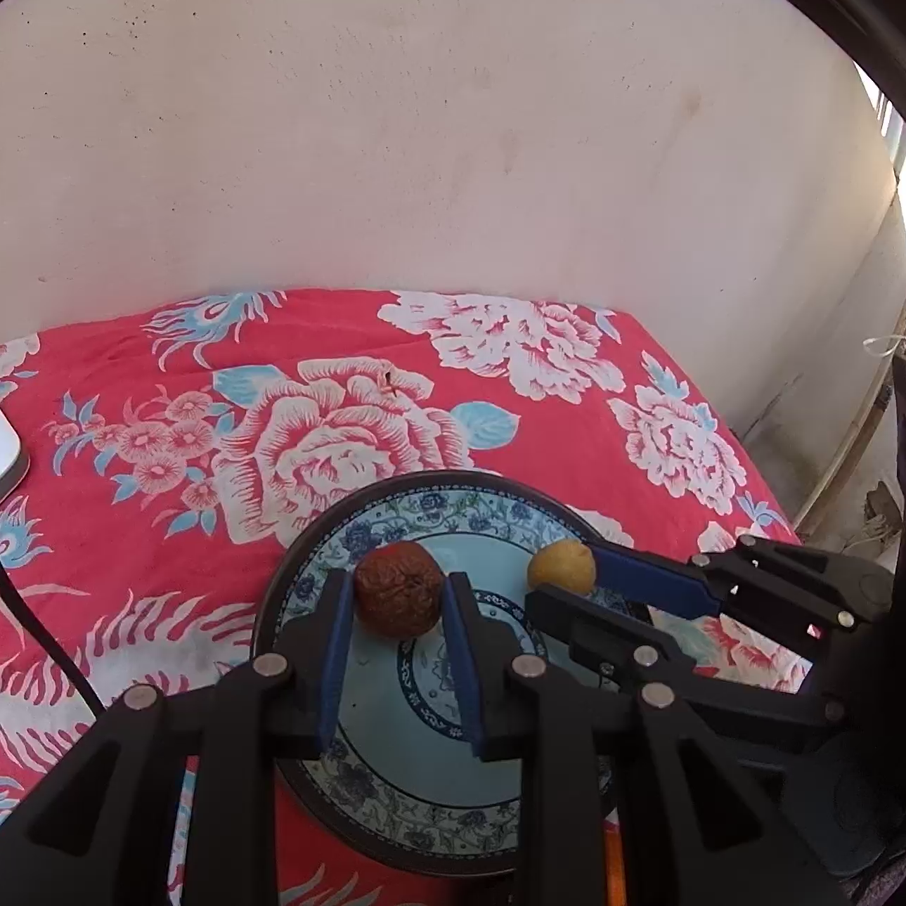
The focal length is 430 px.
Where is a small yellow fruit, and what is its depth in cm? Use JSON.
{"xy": [565, 564], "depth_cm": 13.7}
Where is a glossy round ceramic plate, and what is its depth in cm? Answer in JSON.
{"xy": [397, 786], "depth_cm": 10.7}
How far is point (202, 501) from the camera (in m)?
0.156
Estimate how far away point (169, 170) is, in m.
0.158
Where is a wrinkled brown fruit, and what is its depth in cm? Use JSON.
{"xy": [397, 580], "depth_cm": 11.8}
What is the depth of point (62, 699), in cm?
9.9
